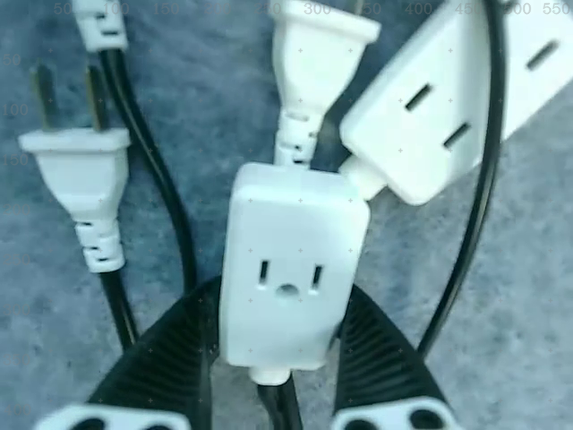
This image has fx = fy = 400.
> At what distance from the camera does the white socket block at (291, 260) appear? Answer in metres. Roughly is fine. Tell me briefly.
0.09 m.
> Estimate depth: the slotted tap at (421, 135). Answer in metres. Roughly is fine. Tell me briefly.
Approximately 0.09 m.
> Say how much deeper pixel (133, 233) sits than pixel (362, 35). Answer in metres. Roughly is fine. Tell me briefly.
Approximately 0.03 m.
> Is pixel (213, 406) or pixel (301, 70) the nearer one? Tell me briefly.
Pixel (301, 70) is nearer.
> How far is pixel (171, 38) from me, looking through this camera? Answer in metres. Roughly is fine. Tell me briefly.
Maybe 0.10 m.
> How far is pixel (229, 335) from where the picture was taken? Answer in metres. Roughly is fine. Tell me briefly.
I'd estimate 0.10 m.
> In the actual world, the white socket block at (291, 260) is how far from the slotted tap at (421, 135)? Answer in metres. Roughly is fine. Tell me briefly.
Roughly 0.04 m in a straight line.
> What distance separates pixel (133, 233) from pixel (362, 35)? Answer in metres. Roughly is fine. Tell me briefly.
The distance is about 0.08 m.
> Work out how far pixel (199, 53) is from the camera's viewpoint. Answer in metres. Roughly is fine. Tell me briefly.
Somewhere near 0.10 m.
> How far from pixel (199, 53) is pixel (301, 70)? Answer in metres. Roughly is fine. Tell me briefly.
I'd say 0.03 m.
